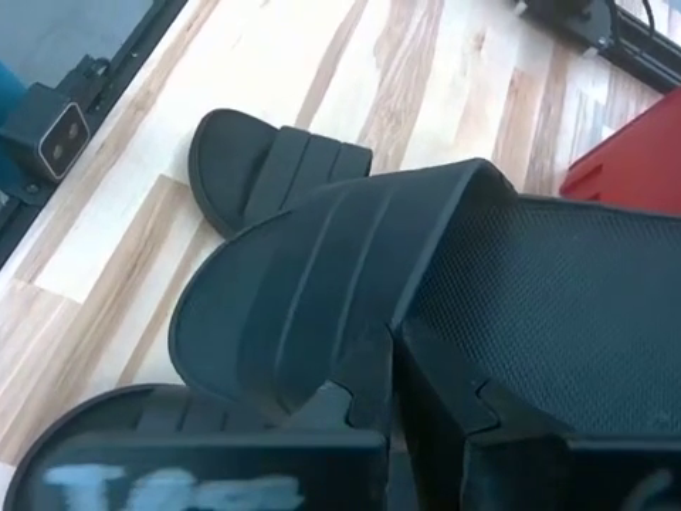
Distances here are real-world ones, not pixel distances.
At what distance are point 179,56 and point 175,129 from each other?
0.070 m

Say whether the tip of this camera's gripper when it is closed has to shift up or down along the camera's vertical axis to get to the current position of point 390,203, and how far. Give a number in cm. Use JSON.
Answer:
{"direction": "up", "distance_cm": 3.4}

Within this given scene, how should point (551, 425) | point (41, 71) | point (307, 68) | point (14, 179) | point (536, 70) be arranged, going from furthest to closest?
point (41, 71) → point (536, 70) → point (307, 68) → point (14, 179) → point (551, 425)

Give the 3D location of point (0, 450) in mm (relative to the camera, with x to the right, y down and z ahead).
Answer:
(-200, 115, 273)

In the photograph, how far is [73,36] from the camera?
4.020ft

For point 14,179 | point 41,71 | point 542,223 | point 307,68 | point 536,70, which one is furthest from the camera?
point 41,71

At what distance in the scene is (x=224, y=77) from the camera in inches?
15.57

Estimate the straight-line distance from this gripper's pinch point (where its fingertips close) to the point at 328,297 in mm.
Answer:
29

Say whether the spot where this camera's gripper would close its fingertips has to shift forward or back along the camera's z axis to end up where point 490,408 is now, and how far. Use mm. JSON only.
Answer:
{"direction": "back", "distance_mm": 45}

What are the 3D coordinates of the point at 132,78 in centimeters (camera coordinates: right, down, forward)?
(-16.5, -14.0, 36.8)

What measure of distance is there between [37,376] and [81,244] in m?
0.089

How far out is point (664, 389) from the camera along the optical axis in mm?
128

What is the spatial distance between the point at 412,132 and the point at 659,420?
0.359 m

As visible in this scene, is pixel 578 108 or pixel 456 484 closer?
pixel 456 484

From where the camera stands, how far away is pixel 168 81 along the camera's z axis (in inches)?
14.84

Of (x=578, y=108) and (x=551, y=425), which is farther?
(x=578, y=108)

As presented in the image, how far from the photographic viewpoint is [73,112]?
0.987ft

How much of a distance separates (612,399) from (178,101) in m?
0.364

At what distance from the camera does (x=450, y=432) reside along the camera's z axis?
6.5cm

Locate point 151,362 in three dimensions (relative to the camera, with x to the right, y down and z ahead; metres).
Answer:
(-0.128, 0.072, 0.313)

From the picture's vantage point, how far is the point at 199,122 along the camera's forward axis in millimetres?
343

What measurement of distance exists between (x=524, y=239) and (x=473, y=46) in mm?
434

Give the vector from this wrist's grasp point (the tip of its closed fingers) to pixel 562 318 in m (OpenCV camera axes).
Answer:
(0.053, 0.000, 0.026)

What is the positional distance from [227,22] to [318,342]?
1.244 feet

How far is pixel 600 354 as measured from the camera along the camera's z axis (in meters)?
0.131

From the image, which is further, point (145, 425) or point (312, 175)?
point (312, 175)

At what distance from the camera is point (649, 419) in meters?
0.125
